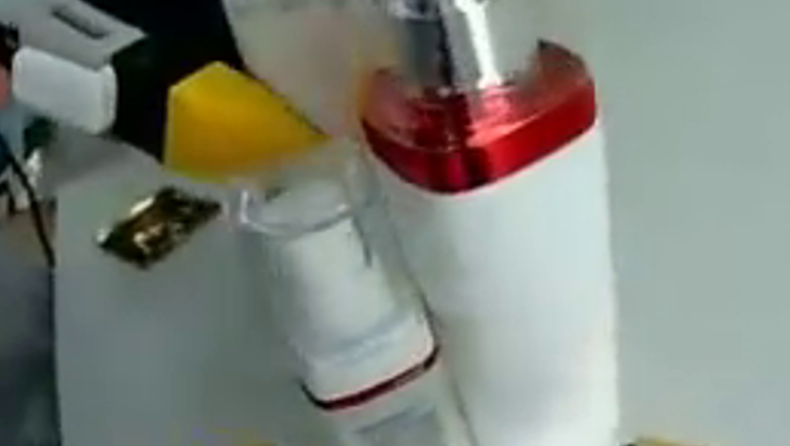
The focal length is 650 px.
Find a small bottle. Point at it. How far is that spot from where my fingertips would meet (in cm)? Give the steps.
Where the fingertips would meet: at (508, 434), depth: about 12.8 cm
Small bottle: at (358, 328), depth: about 11.1 cm
Ahead = object depth - fingertip depth = 11.1 - 12.8 = -1.7 cm
Right of the fingertips: about -2.8 cm
Down from the fingertips: about -2.8 cm
Straight-line distance = sqrt(ahead^2 + right^2 + down^2) = sqrt((-1.7)^2 + (-2.8)^2 + (-2.8)^2) = 4.3 cm
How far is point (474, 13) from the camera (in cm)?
10.1
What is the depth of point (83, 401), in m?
0.235
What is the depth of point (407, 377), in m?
0.117
